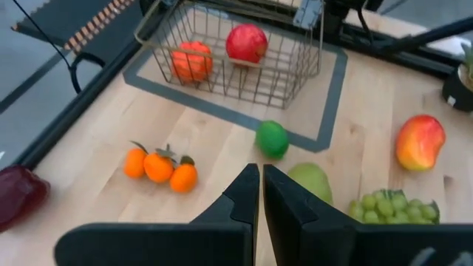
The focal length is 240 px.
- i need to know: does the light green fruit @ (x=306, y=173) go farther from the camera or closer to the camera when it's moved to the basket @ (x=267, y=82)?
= farther
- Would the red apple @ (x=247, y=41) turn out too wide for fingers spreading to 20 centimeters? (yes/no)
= no
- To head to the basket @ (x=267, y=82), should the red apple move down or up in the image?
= down
